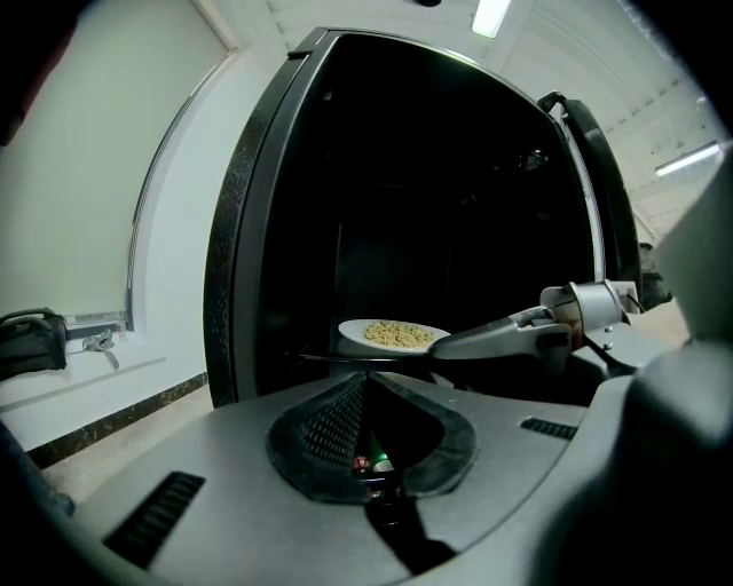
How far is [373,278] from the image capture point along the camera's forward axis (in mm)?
385

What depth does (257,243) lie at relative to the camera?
0.077 metres

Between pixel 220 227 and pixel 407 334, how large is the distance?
0.625 feet

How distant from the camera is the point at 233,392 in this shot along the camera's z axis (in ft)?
0.270

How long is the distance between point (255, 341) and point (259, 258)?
0.141 feet

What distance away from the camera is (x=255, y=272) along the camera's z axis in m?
0.078

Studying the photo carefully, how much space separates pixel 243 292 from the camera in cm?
7.7

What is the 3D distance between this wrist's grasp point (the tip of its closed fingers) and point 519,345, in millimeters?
102

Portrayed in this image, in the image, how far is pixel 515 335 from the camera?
0.098m

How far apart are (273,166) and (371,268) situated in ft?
1.032

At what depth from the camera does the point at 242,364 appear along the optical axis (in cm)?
7.7

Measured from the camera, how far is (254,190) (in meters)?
0.076

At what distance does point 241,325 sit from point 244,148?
0.104 meters

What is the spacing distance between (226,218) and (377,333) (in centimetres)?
16.9

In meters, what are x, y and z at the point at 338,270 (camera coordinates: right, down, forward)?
(-0.061, -0.044, 0.374)

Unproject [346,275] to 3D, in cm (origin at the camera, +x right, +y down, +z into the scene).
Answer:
(-4.4, -3.4, 37.7)

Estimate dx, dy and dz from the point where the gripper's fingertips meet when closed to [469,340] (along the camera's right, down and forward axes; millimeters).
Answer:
(69, -16, 6)

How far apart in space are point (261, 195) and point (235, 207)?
0.016 m

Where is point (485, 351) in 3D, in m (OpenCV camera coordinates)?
(0.087, 0.045, 0.108)

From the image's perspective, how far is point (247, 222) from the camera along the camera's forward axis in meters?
0.076
